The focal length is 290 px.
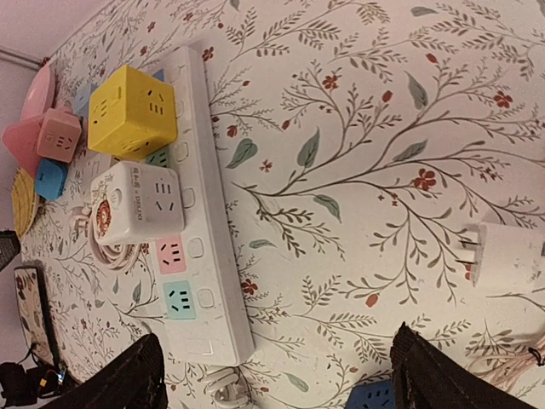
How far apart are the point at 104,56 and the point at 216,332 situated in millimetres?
444

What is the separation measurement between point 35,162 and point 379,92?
512 mm

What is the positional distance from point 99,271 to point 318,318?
303 millimetres

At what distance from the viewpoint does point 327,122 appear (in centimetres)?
21.8

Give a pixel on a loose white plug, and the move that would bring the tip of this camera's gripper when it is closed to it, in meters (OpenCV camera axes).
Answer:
[511, 256], offset (0.143, -0.020, 0.040)

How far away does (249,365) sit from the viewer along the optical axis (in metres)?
0.235

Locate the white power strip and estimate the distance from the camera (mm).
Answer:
[197, 94], 252 mm

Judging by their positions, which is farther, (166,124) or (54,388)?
(54,388)

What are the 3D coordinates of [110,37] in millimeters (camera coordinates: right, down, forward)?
(-273, -275, 378)

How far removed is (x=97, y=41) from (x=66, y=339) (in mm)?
543

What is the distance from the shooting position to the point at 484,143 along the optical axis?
16.6cm

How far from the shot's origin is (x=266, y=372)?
8.98 inches

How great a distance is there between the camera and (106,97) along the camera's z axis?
208 mm

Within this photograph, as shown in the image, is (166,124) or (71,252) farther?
(71,252)

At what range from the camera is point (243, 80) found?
254 millimetres

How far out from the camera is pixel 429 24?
0.598 feet

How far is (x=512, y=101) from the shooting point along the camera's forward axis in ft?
0.509

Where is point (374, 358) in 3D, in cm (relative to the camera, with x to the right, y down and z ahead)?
(7.6, 11.8, 19.1)

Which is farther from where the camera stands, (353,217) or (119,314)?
(119,314)
